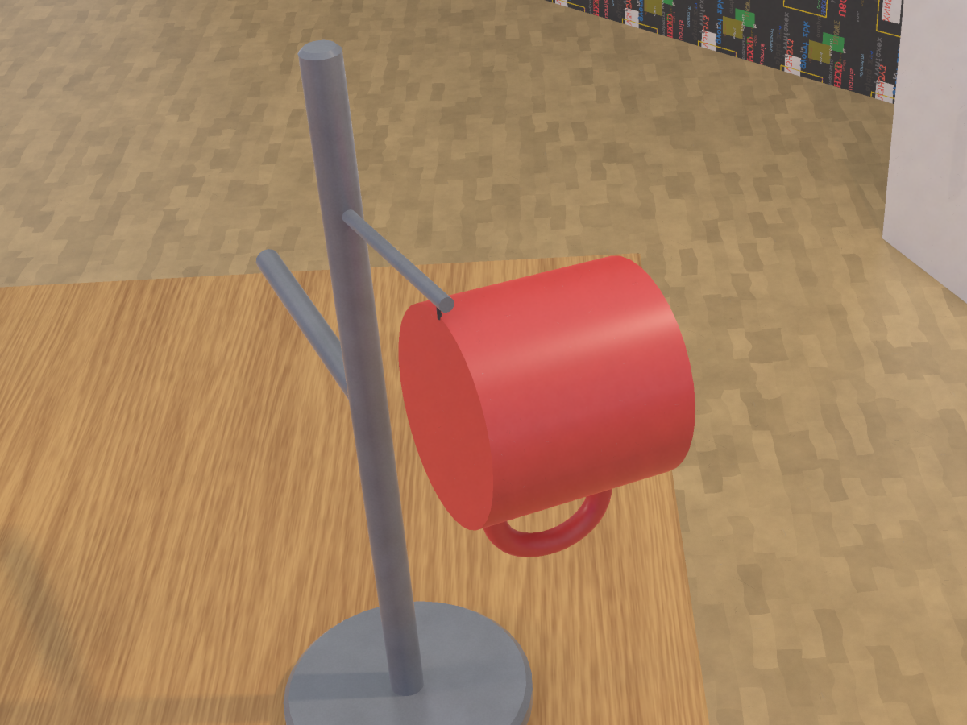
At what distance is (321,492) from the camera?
2.976 feet

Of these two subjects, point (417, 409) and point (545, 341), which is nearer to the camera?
point (545, 341)

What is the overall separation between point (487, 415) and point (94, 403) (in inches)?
21.99

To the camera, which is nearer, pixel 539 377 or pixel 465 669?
pixel 539 377

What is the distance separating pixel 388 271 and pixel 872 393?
125.9 cm

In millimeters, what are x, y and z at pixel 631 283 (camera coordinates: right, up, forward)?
(54, 29, 547)

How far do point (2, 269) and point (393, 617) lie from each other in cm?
216.6

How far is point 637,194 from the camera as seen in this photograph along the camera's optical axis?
2766 mm

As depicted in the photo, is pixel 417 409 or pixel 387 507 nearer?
pixel 417 409

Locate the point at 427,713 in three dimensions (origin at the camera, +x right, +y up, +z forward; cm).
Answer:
(-2.8, -17.3, 73.4)

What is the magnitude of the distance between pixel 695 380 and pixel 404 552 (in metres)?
1.601

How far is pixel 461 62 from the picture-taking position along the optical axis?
3.344 m

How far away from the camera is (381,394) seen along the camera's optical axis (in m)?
0.646

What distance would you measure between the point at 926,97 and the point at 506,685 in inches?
71.88

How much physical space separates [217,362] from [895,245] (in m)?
1.749

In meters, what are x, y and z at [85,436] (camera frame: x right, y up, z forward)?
(-0.260, -0.048, 0.973)

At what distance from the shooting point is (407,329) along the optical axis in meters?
0.564

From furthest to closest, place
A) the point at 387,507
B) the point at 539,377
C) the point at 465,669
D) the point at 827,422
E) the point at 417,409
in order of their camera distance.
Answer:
the point at 827,422 → the point at 465,669 → the point at 387,507 → the point at 417,409 → the point at 539,377

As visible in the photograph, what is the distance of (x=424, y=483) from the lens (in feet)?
2.977

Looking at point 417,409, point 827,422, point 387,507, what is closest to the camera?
point 417,409

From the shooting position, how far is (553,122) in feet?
10.012

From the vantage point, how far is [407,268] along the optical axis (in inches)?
21.26

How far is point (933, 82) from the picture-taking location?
231.1 cm
